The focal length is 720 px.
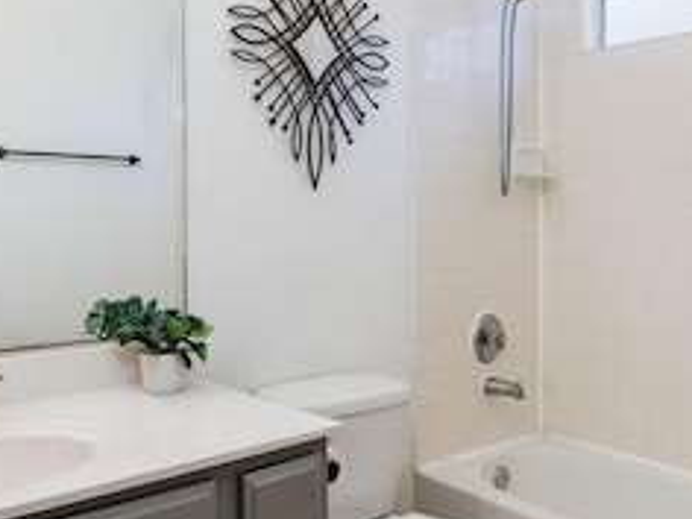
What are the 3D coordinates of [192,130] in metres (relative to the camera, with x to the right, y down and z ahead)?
(-0.40, -0.33, 1.78)

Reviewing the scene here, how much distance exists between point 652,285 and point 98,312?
6.06ft

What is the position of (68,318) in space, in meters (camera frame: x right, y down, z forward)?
(-0.65, 0.13, 1.60)

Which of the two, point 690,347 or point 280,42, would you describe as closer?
point 280,42

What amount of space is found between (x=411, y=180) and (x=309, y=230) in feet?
1.44

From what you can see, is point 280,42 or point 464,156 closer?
point 280,42

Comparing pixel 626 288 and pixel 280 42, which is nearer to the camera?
pixel 280 42

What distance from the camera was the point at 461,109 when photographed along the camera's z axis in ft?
8.07

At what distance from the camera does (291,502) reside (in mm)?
1343

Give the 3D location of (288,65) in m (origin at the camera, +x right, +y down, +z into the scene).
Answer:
(-0.17, -0.54, 1.96)

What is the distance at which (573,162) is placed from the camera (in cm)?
273

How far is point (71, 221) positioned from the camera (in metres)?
1.60

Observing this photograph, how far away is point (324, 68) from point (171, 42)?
48 cm

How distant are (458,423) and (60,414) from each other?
4.72ft

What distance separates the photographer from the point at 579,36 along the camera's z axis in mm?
2719

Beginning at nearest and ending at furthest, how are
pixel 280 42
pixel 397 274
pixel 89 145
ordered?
1. pixel 89 145
2. pixel 280 42
3. pixel 397 274

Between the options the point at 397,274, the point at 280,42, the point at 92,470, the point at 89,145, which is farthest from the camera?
the point at 397,274

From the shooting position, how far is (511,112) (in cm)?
262

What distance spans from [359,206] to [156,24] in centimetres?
80

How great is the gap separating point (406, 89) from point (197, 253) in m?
0.89

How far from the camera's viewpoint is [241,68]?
1875 millimetres

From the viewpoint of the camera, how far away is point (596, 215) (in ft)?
8.80

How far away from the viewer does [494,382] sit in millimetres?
2538
